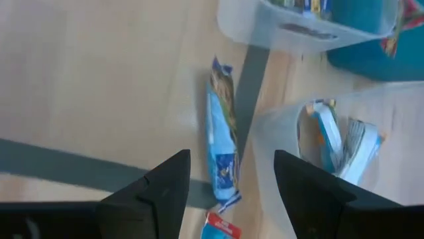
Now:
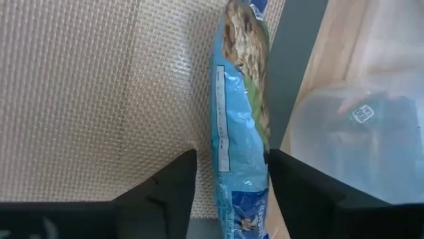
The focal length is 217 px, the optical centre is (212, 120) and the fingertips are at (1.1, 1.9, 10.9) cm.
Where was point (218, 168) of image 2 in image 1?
[208, 142]
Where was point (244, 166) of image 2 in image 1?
[221, 140]
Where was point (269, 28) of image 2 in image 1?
[234, 80]
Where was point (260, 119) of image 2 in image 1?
[228, 118]
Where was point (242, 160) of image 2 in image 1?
[220, 137]
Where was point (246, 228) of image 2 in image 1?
[223, 174]
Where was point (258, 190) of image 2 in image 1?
[229, 153]
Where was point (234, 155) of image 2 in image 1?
[215, 134]
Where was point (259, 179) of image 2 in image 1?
[229, 147]
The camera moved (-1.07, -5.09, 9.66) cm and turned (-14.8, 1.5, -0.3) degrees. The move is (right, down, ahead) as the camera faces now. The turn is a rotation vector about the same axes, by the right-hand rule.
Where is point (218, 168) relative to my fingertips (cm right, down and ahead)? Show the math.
Match in image 1: (208, 142)
Lens distortion: small
With the camera's turn undone = (208, 142) rotated by (14.8, -1.5, 0.3) degrees = (202, 86)
Parallax in y = 86 - 168 = -82 px
Pixels from centre = 86 - 120 = -34 px
Depth = (focal length * move down - pixels from centre * move ahead) / parallax = (217 * (-5.09) - (-34) * 9.66) / (-82) = (-1104.53 - (-328.44)) / (-82) = -776.09 / (-82) = 9.5 cm
Right of the camera = (x - centre x) * depth / focal length = (218 - 212) * 9.5 / 217 = 0.3 cm
Down from the camera = (y - centre y) * depth / focal length = (168 - 120) * 9.5 / 217 = 2.1 cm
From the fingertips = (right, down, depth) - fingertips = (0.3, 2.1, 9.5) - (1.1, 1.9, 10.9) = (-0.8, 0.2, -1.4) cm
Between the fingers? yes
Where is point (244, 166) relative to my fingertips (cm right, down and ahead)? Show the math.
Match in image 1: (221, 140)
Lens distortion: small
With the camera's turn undone = (221, 140) rotated by (14.8, -1.5, 0.3) degrees = (215, 84)
Parallax in y = 84 - 166 = -82 px
Pixels from centre = 84 - 120 = -36 px
Depth = (focal length * move down - pixels from centre * move ahead) / parallax = (217 * (-5.09) - (-36) * 9.66) / (-82) = (-1104.53 - (-347.76)) / (-82) = -756.77 / (-82) = 9.2 cm
Right of the camera = (x - centre x) * depth / focal length = (244 - 212) * 9.2 / 217 = 1.4 cm
Down from the camera = (y - centre y) * depth / focal length = (166 - 120) * 9.2 / 217 = 2.0 cm
From the fingertips = (right, down, depth) - fingertips = (1.4, 2.0, 9.2) - (1.1, 1.9, 10.9) = (0.3, 0.1, -1.7) cm
Between the fingers? yes
